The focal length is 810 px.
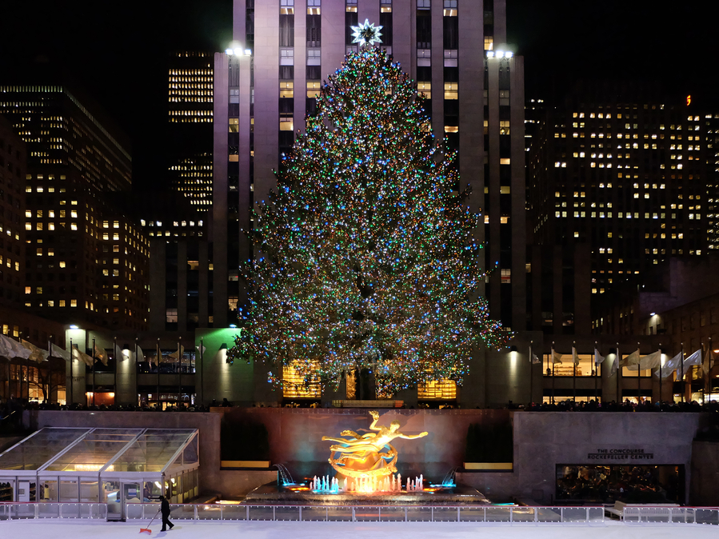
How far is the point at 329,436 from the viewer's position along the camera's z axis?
39556 millimetres

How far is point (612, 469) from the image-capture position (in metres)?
38.3

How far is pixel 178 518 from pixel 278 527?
10.9ft

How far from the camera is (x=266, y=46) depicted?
67.2 meters

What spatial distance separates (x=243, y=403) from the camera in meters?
62.4

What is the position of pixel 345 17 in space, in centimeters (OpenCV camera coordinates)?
(-118, -2057, 6640)

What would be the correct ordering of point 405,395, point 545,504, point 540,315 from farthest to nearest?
1. point 540,315
2. point 405,395
3. point 545,504

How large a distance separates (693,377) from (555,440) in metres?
42.8

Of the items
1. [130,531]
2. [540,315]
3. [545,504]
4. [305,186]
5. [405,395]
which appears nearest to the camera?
[130,531]

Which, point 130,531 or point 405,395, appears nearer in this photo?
point 130,531

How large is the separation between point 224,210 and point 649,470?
144 feet

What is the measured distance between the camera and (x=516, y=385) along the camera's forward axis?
209ft

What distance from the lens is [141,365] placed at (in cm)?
7605

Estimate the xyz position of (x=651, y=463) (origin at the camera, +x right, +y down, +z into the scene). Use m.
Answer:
(13.87, 9.21, 38.37)

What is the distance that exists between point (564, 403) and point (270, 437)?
14.8 meters

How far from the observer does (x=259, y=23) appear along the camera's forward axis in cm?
6719

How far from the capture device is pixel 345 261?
40.7 meters

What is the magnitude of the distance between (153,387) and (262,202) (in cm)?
2189

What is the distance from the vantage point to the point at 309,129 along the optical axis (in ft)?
146

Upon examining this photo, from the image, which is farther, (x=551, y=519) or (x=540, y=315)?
(x=540, y=315)

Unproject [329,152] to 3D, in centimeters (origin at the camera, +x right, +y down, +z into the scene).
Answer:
(-154, -610, 4231)

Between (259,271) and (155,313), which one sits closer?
(259,271)

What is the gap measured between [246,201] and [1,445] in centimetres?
3654
